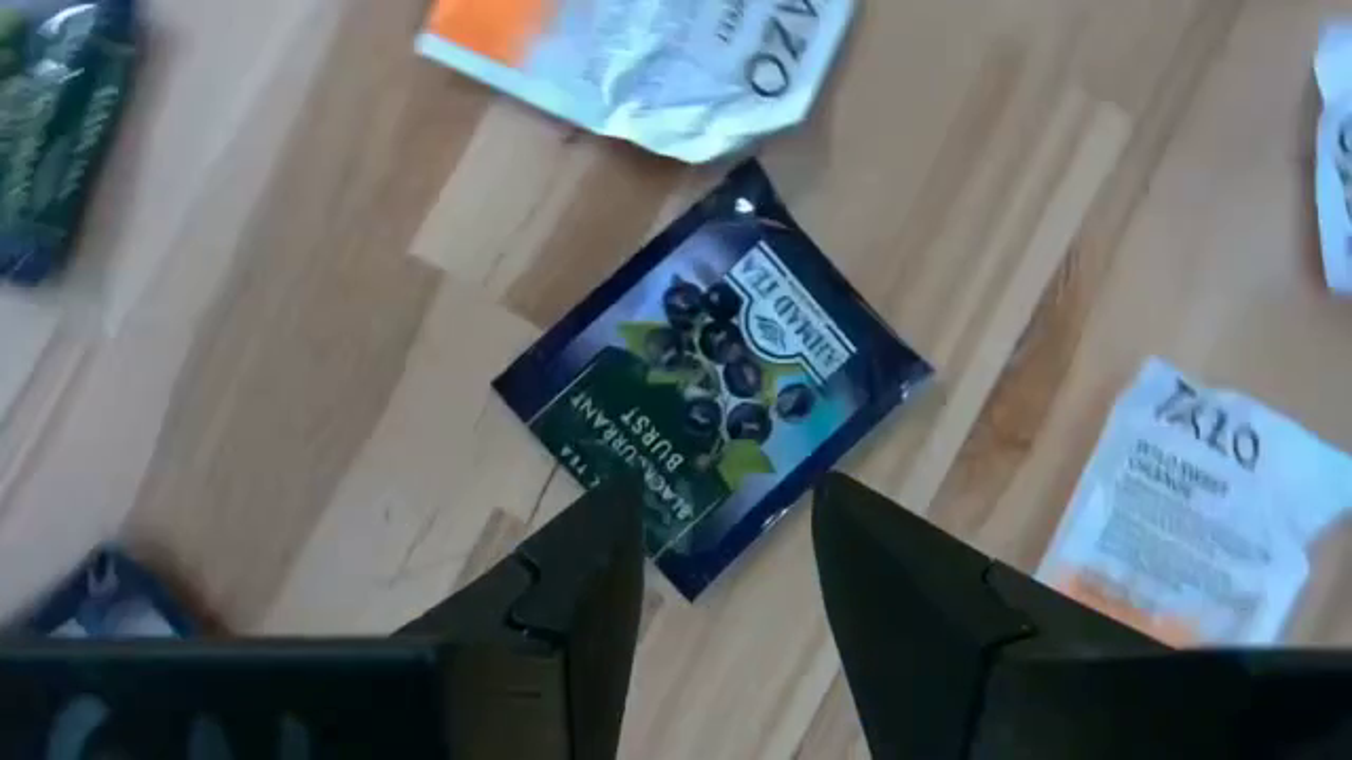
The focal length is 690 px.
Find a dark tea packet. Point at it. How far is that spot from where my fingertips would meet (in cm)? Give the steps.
Where the fingertips would meet: at (744, 505), depth ≈ 11.0 cm
Dark tea packet: at (708, 381), depth ≈ 15.1 cm
Ahead = object depth − fingertip depth = 15.1 − 11.0 = 4.1 cm
Right of the fingertips ≈ -0.4 cm
Down from the fingertips ≈ -2.0 cm
Straight-line distance = √(ahead² + right² + down²) = √(4.1² + (-0.4)² + (-2.0)²) = 4.6 cm
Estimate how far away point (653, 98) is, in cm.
14.8
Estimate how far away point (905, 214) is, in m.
0.156
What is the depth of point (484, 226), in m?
0.148
